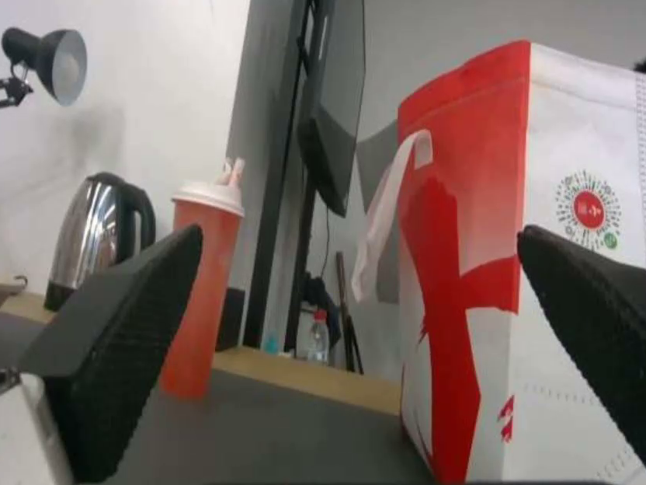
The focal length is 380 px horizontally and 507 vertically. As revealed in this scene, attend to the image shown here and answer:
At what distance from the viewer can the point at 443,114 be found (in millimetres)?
332

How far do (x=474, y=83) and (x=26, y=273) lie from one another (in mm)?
1132

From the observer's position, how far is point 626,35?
2482 millimetres

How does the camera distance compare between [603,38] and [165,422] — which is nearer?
[165,422]

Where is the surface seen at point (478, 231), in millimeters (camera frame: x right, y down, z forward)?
(121, -7, 292)

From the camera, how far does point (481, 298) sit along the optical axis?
0.29 meters

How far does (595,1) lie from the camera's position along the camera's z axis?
253.7 cm

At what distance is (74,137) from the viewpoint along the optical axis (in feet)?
3.20

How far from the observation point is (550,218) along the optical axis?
10.83 inches

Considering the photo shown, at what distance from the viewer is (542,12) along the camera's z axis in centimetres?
260.2

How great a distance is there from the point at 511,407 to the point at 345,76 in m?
0.94

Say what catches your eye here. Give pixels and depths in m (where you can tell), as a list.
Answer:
- cup [198,281]
- takeout bag [480,266]: 0.289 m

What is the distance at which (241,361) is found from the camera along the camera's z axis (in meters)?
0.72

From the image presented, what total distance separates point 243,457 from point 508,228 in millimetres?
257

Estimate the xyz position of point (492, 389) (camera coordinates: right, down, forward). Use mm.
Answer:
(126, 81, 278)

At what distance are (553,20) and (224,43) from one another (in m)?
2.63

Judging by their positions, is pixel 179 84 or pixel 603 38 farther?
pixel 603 38
